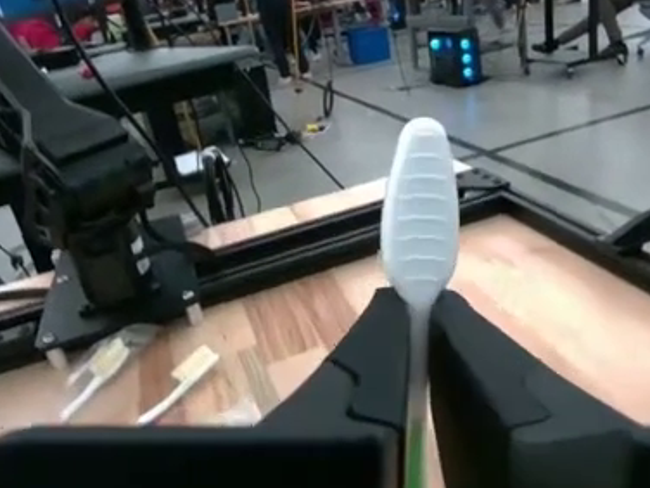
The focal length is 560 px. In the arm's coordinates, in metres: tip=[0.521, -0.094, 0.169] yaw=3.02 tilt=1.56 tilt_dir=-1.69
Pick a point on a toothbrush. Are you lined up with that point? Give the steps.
Toothbrush: at (422, 198)
Going straight down, the gripper lands at: (417, 312)
Error right in the picture ≈ 0.005 m
Error up in the picture ≈ 0.003 m
Picture right, in the arm's axes = (cos(yaw), sin(yaw)) = (cos(3.02), sin(3.02)) = (-0.993, 0.121)
Picture up, in the arm's axes = (-sin(yaw), cos(yaw)) = (-0.121, -0.993)
Move = error right × picture right + error up × picture up = 0.005 × (-0.993, 0.121) + 0.003 × (-0.121, -0.993) = (-0.005, -0.002) m
Goal = tip + move = (0.521, -0.094) + (-0.005, -0.002) = (0.516, -0.096) m
Distance to move = √((-0.005)² + (-0.002)²) = 0.005 m
Lined up (within 0.02 m)? 0.005 < 0.02, so yes
